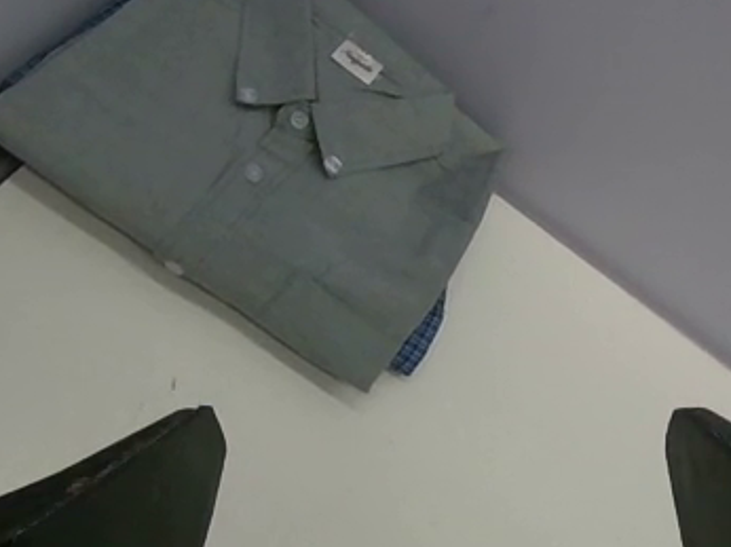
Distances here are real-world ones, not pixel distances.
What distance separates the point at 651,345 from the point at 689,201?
13.1 centimetres

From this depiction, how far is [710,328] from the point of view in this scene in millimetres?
681

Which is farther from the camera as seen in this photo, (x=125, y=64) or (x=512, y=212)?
(x=512, y=212)

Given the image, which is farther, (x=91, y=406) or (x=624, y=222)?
(x=624, y=222)

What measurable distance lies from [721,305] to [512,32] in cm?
28.3

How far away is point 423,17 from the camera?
60.8 centimetres

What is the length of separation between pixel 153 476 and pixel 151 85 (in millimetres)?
455

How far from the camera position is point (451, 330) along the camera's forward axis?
596 millimetres

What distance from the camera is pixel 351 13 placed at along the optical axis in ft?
1.994

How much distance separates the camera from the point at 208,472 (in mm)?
150

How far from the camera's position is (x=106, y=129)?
520 mm

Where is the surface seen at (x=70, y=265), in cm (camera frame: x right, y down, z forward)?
(-17.2, -0.4, 51.4)

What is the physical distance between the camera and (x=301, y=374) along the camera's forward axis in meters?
0.534

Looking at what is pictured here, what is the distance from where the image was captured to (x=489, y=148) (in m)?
0.631

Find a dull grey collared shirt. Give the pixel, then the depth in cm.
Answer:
(248, 155), 54.2 cm

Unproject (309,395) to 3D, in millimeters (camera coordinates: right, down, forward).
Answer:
(-34, 78, 529)

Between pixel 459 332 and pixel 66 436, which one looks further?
pixel 459 332

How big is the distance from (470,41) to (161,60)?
8.33 inches
